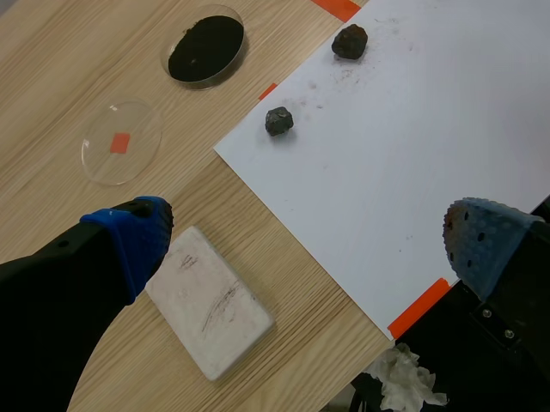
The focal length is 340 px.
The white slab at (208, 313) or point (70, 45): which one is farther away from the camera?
Point (70, 45)

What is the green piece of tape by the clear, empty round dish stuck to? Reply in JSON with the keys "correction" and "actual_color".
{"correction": "The piece of tape at the clear round dish is not green.", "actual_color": "orange-red"}

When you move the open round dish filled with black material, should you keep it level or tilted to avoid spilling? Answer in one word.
Level

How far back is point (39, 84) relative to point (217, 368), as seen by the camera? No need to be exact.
Roughly 6 inches

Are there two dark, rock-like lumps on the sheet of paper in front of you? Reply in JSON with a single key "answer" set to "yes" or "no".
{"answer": "yes"}

